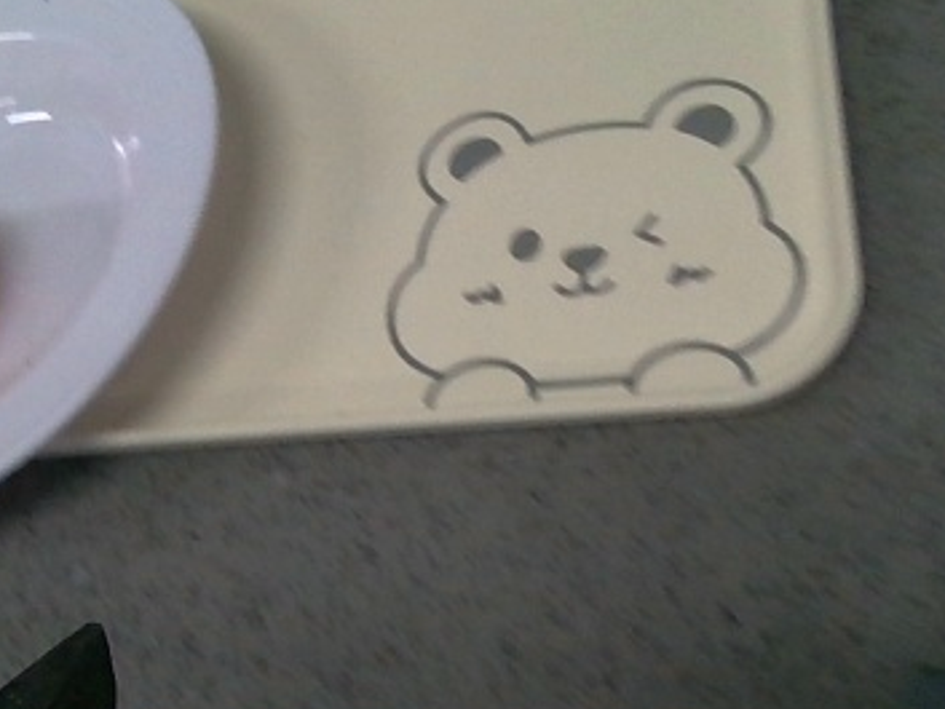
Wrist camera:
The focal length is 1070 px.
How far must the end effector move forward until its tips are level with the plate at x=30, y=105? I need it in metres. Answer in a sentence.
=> Measured along the approach axis, the fingertips are short of the plate at x=30, y=105 by 0.328 m.
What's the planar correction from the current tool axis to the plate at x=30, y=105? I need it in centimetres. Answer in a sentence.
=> To line the gripper up with the plate at x=30, y=105 in its own frame, it should move 16.3 cm left and 3.0 cm down.
